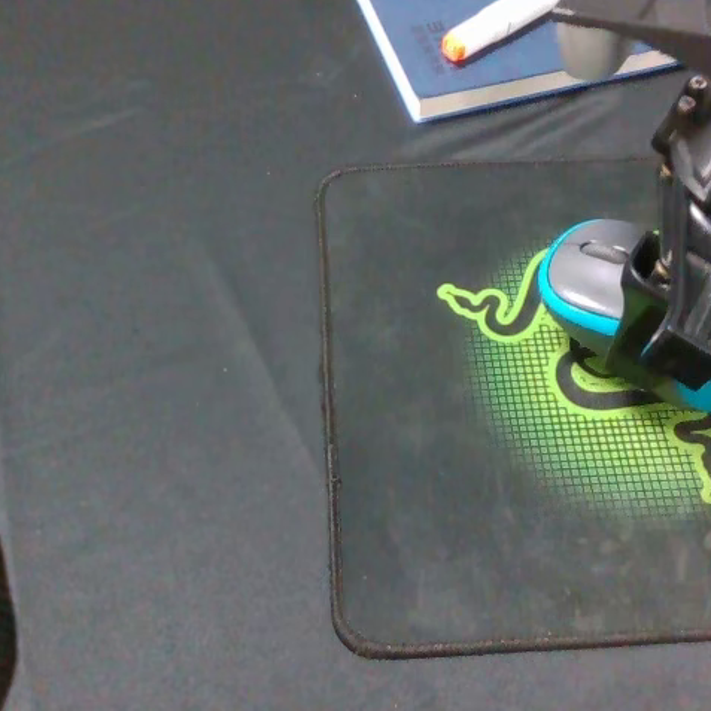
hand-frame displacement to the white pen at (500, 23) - Right: 79 mm, up: 50 mm, forward: 417 mm
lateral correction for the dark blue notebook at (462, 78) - Right
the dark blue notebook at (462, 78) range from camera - 480 mm
